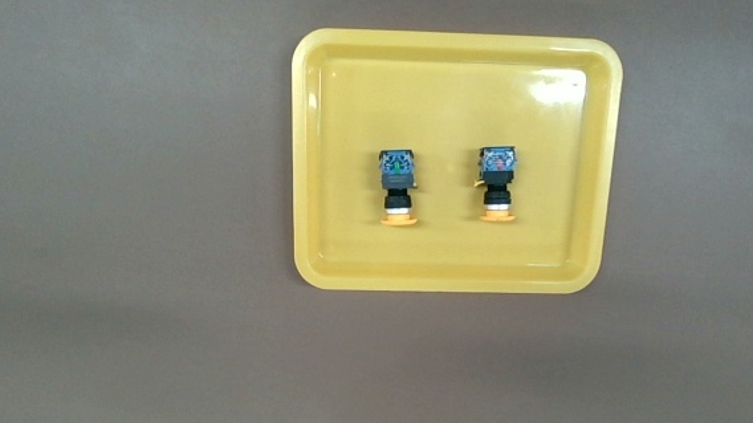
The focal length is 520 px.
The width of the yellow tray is 13.0 in.
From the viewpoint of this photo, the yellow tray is 21.3 in away.
